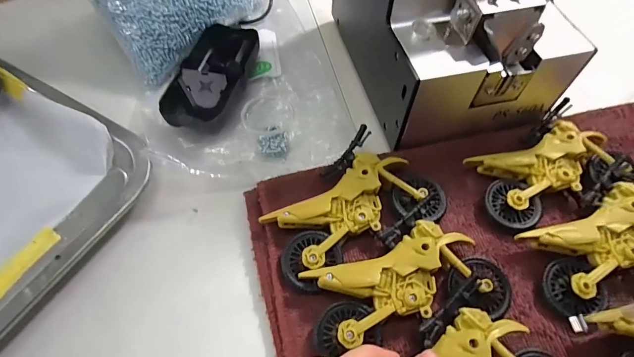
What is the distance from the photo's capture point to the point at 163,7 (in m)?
0.30

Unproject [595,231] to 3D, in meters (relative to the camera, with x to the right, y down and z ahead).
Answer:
(0.174, 0.033, 0.228)

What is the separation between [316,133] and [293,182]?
57 millimetres

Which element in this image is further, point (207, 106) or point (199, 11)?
point (199, 11)

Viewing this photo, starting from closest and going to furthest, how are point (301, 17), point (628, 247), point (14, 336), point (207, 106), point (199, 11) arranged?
point (14, 336)
point (628, 247)
point (207, 106)
point (199, 11)
point (301, 17)

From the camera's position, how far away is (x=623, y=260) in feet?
0.73

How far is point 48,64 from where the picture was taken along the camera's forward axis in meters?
0.31

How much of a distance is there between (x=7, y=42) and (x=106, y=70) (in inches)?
3.54

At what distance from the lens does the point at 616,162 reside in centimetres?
25.4

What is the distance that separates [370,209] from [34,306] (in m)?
0.20

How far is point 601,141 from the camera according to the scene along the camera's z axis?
0.897 feet

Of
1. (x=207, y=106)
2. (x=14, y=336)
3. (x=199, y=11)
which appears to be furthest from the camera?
(x=199, y=11)

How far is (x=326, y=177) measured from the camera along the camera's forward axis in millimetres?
257

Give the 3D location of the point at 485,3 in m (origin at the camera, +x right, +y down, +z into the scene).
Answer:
(0.102, -0.105, 0.221)

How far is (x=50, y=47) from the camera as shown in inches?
12.76

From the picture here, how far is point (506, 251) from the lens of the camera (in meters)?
0.24

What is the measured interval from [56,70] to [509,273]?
38.3cm

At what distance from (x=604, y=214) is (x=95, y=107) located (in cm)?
37.7

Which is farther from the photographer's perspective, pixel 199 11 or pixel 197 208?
pixel 199 11

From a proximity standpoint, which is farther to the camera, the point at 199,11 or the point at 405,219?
the point at 199,11

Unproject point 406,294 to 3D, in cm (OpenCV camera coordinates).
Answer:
(5.2, 6.7, 21.0)

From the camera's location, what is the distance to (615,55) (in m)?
0.44

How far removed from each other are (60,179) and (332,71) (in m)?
0.24
